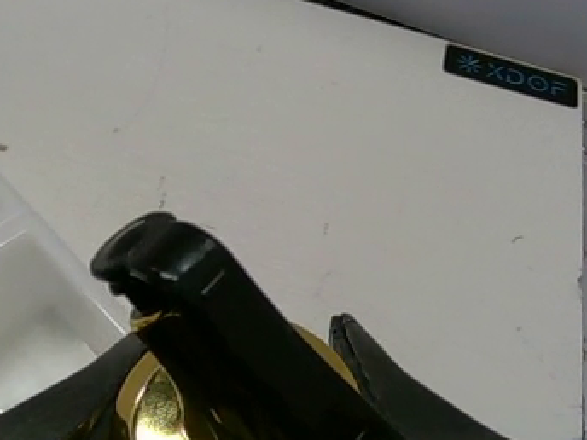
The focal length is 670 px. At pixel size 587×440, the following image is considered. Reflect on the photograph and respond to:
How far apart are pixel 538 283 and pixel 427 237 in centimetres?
7.7

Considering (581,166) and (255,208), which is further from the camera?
(581,166)

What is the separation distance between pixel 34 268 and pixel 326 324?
0.17 metres

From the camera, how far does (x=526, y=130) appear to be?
50.9 cm

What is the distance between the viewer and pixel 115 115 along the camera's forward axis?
1.510 feet

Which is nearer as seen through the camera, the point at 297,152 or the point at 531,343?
the point at 531,343

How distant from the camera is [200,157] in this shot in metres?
0.45

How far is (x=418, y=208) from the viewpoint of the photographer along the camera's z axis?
0.45 meters

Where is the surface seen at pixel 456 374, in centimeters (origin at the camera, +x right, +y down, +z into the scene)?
(9.6, 9.1, 39.0)

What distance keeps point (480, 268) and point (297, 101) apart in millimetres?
176

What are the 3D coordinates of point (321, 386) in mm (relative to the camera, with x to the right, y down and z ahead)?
(3, 20, 78)

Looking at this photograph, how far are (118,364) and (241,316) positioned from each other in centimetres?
4.2

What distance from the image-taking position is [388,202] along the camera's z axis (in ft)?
1.49

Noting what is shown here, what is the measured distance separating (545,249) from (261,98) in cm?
22.4

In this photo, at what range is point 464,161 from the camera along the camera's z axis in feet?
1.59

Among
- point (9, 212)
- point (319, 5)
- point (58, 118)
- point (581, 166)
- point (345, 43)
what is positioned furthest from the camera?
point (319, 5)

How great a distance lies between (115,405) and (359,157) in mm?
388

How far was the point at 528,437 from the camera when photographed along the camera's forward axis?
375 mm

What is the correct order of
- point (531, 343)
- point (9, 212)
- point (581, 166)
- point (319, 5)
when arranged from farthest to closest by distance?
point (319, 5) → point (581, 166) → point (531, 343) → point (9, 212)

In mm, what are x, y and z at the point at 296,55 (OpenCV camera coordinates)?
(2, -125, 516)

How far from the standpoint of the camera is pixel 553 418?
1.260 ft

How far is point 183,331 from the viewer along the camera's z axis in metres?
0.08

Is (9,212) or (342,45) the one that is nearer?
(9,212)
